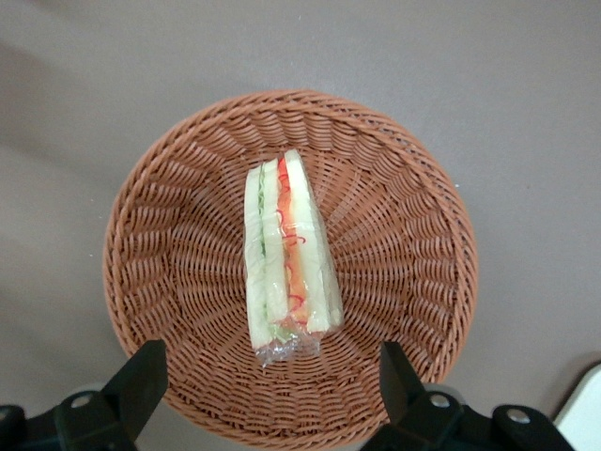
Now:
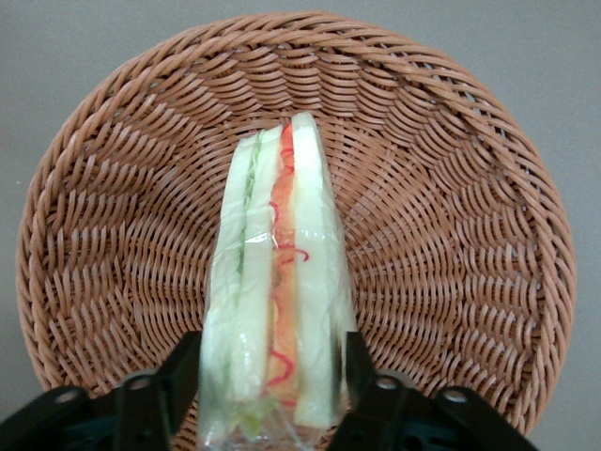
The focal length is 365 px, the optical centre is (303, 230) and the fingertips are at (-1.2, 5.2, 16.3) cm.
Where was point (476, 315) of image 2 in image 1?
[421, 287]
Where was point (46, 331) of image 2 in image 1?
[122, 303]
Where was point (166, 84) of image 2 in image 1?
[204, 135]
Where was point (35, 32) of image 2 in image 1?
[104, 95]
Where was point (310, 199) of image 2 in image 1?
[302, 206]
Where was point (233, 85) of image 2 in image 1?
[247, 133]
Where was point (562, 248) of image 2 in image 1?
[467, 239]
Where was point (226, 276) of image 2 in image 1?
[256, 256]
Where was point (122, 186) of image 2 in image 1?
[170, 202]
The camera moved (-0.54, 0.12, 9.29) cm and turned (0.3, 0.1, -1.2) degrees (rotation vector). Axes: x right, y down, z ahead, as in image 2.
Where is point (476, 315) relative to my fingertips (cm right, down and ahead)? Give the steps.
Match in image 1: (421, 287)
Lens distortion: small
Without the rotation = (421, 287) rotated by (-0.3, -0.1, 1.2) degrees = (419, 291)
Disparity in x = 419 - 476 = -57 px
Pixels from centre = 419 - 303 = 116 px
Depth = (focal length × move right - pixels from centre × move ahead) / disparity = (365 × (-0.54) - 116 × 9.29) / (-57) = (-197.1 - 1077.64) / (-57) = -1274.74 / (-57) = 22.4 cm
Right of the camera = (x - centre x) × depth / focal length = (476 - 303) × 22.4 / 365 = 10.6 cm
Down from the camera = (y - centre y) × depth / focal length = (315 - 230) × 22.4 / 365 = 5.2 cm
Offset = (right, down, depth) - fingertips = (10.6, 5.2, 22.4) - (-1.2, 5.2, 16.3) = (11.8, 0.0, 6.1) cm
Between the fingers? no
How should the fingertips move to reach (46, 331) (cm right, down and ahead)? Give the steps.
Match in image 1: (122, 303)
Lens distortion: small
Without the rotation = (122, 303) rotated by (-0.3, -0.1, 1.2) degrees = (120, 301)
Disparity in x = 120 - 46 = 74 px
Pixels from centre = 120 - 303 = -183 px
Depth = (focal length × move right - pixels from centre × move ahead) / disparity = (365 × (-0.54) - (-183) × 9.29) / 74 = (-197.1 - (-1700.07)) / 74 = 1502.97 / 74 = 20.3 cm
Right of the camera = (x - centre x) × depth / focal length = (46 - 303) × 20.3 / 365 = -14.3 cm
Down from the camera = (y - centre y) × depth / focal length = (331 - 230) × 20.3 / 365 = 5.6 cm
Offset = (right, down, depth) - fingertips = (-14.3, 5.6, 20.3) - (-1.2, 5.2, 16.3) = (-13.1, 0.4, 4.0) cm
Between the fingers? no
